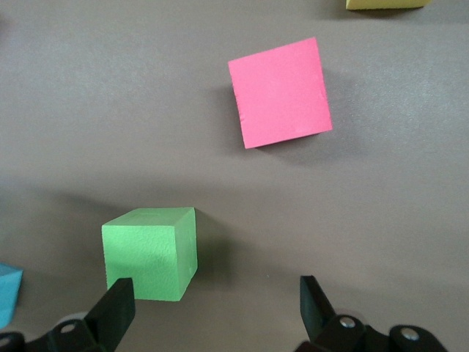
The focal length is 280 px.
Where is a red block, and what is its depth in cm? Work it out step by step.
Location: (280, 92)
Opposite edges: (271, 49), (290, 139)
Size in the image = √((290 - 271)² + (139 - 49)²) = 92 px
Actual size ≈ 5.9 cm
Distance from the camera = focal length · actual size / size in the image = 280 · 5.9 / 92 = 18.0 cm
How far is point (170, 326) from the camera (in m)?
0.28
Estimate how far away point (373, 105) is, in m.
0.23
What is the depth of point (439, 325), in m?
0.24
